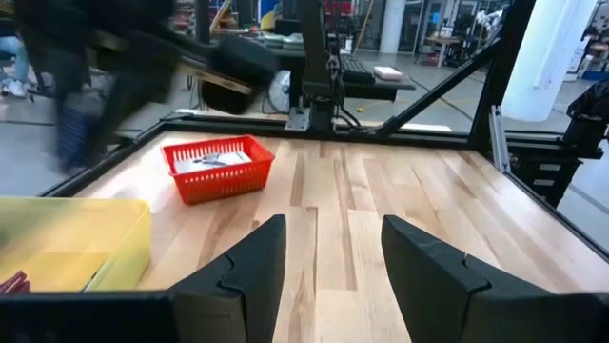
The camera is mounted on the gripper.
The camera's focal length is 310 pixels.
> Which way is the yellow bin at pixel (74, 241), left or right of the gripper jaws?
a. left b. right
a.
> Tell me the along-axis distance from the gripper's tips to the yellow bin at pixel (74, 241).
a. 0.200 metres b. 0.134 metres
a.
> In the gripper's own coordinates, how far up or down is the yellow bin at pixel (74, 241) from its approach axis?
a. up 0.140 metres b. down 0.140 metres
b.
